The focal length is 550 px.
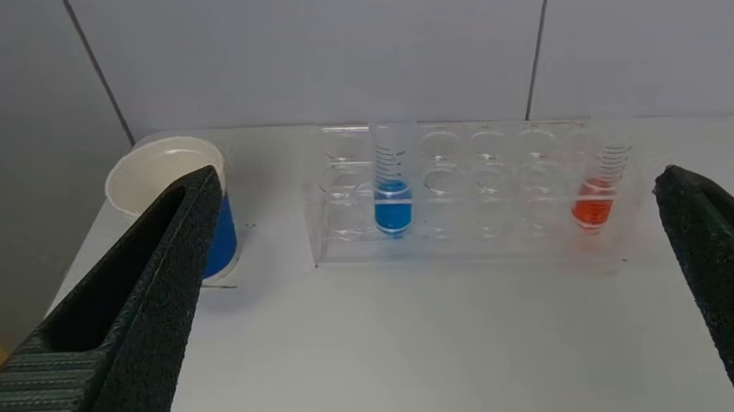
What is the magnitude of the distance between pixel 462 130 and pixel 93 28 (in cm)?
34.7

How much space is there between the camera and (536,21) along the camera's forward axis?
0.467 meters

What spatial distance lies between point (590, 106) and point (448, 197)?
0.189 m

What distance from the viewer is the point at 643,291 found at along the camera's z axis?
40.4 cm

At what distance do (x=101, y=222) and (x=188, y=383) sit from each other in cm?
20.3

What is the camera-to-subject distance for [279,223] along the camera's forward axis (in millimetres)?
488

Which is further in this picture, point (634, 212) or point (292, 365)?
point (634, 212)

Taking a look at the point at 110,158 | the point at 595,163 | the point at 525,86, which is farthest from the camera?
the point at 110,158

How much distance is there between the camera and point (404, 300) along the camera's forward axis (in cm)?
41.9

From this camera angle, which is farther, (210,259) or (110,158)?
(110,158)

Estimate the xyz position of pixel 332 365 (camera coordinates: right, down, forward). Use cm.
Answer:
(-2.3, 11.0, 38.5)

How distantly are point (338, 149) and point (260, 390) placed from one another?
24.0 centimetres

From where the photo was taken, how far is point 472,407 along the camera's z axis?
1.163 feet

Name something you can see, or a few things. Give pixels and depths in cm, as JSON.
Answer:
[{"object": "blue tube", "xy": [393, 211], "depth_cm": 40.4}, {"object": "orange-red tube", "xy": [595, 205], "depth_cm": 39.5}]

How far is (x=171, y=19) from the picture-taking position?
0.487 metres

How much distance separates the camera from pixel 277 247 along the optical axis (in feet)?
1.535

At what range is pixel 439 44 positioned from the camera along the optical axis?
0.489 meters

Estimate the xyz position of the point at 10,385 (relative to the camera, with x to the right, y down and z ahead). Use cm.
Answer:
(-4.4, 2.2, 7.0)
